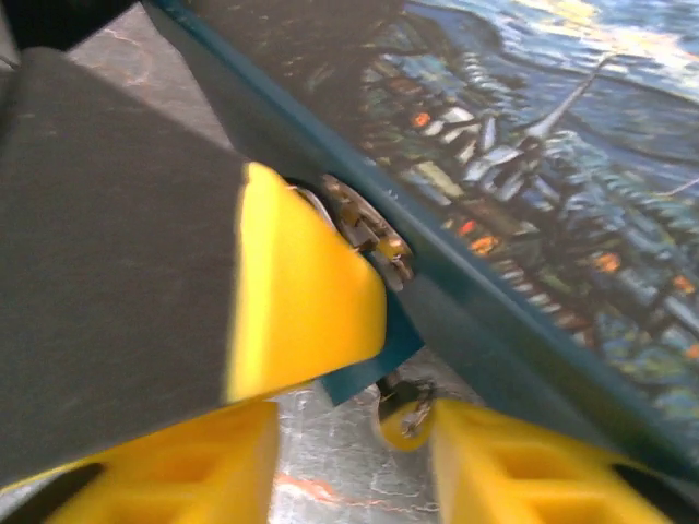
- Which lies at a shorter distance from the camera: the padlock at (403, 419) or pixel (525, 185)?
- Pretty sure it's pixel (525, 185).
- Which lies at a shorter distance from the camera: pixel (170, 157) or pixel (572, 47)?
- Pretty sure it's pixel (170, 157).
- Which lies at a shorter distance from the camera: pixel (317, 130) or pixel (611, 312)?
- Pretty sure it's pixel (611, 312).
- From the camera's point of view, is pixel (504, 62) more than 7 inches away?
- no
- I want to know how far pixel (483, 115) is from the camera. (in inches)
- Around 3.4 inches.
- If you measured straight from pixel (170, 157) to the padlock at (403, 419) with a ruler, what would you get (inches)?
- It comes to 4.3 inches.
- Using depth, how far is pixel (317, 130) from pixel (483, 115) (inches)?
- approx 1.4 inches
